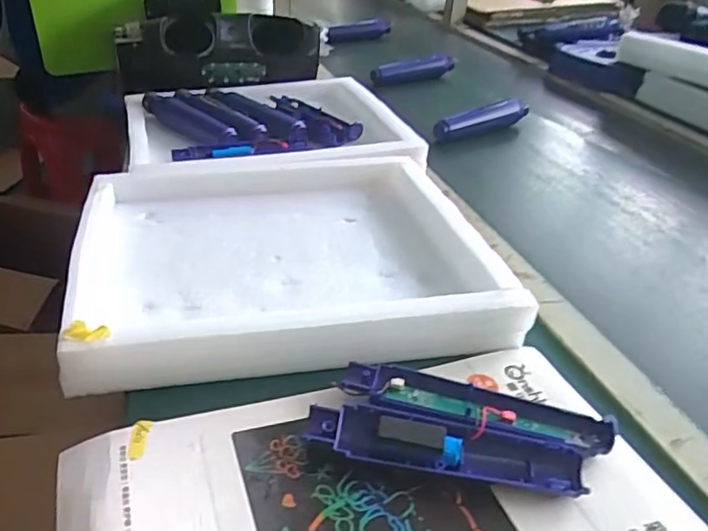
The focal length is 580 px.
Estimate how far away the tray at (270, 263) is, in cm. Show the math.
Edges: (58, 350), (536, 298)
Real span ≈ 44.3 cm
Span in pixels = √((536 - 58)² + (350 - 298)²) = 481 px
Distance from the camera = focal length × real span / span in pixels = 580 × 44.3 / 481 = 53.4 cm
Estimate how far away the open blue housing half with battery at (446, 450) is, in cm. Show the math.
Edges: (307, 423), (581, 471)
Real span ≈ 17.5 cm
Span in pixels = √((581 - 307)² + (471 - 423)²) = 278 px
Distance from the camera = focal length × real span / span in pixels = 580 × 17.5 / 278 = 36.5 cm
